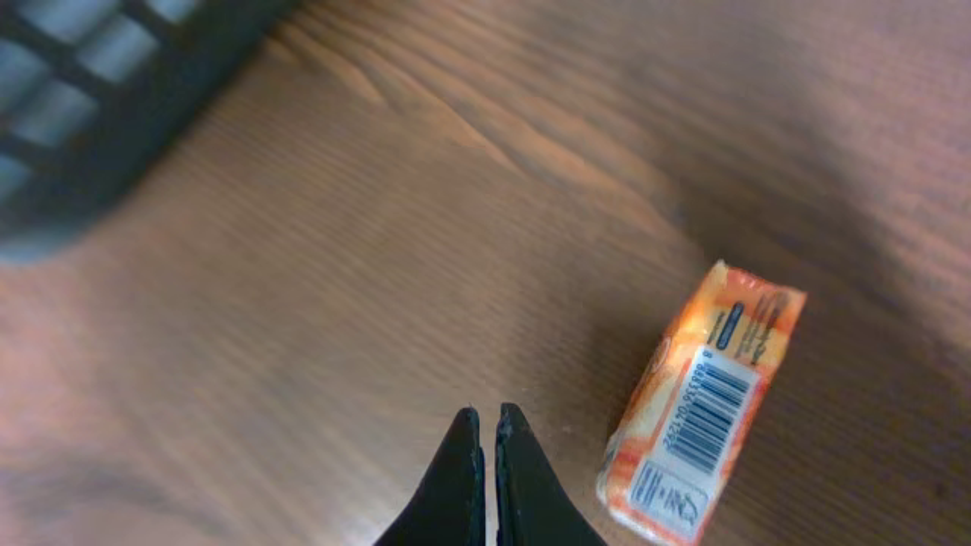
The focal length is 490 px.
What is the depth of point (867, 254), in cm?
18.3
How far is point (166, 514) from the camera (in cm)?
18.5
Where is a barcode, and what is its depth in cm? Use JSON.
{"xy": [709, 404], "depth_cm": 12.4}
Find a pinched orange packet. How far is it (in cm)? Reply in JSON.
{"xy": [686, 422], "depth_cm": 12.3}
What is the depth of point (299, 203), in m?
0.226
